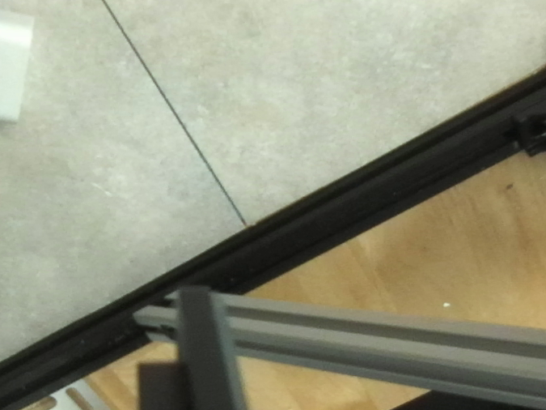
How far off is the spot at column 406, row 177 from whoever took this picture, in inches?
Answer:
15.6 in from the camera.
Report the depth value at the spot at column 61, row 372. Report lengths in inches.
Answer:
16.0 in.
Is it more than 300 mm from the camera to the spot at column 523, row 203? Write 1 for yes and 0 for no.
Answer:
1
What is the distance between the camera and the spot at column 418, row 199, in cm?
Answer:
Roughly 39.3 cm from the viewpoint.
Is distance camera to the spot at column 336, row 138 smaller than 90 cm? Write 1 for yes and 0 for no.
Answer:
1
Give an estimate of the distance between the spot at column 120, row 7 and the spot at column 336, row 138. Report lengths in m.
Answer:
~0.111 m
